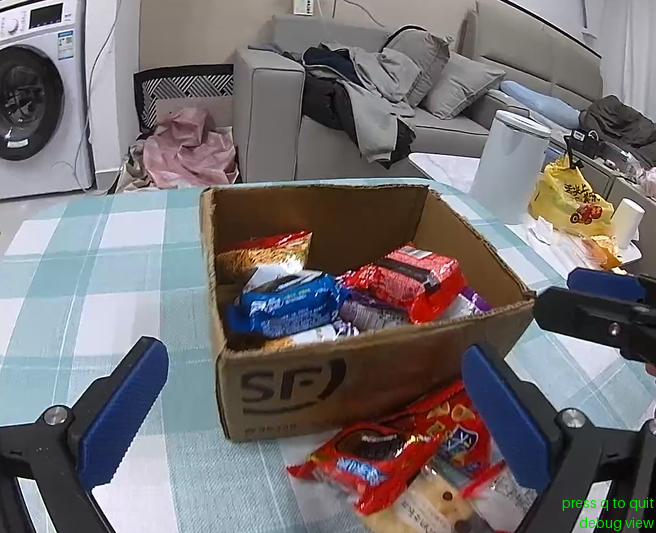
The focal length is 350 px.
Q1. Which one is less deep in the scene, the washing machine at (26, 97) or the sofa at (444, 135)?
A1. The washing machine.

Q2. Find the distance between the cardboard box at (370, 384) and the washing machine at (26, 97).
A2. 192.3 centimetres.

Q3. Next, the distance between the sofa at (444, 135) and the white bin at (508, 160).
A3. 107.3 centimetres.

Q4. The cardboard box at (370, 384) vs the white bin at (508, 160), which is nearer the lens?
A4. The cardboard box.

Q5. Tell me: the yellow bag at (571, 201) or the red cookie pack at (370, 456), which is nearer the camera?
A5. The red cookie pack.

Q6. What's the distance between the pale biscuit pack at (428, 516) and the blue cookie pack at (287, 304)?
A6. 19.3 centimetres.

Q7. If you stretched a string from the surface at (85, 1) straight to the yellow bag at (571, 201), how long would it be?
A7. 204.1 centimetres.

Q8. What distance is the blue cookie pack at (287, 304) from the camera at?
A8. 24.6 centimetres.

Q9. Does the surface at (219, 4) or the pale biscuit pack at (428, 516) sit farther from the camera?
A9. The surface at (219, 4).

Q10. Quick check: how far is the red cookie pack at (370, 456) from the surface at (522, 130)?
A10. 83.8 centimetres.

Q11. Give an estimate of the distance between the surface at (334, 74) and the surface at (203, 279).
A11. 151.0 centimetres.

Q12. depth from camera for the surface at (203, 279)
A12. 40.2 centimetres.

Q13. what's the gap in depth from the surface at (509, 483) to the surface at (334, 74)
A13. 135.2 centimetres.

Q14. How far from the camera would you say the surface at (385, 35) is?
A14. 211.6 centimetres.

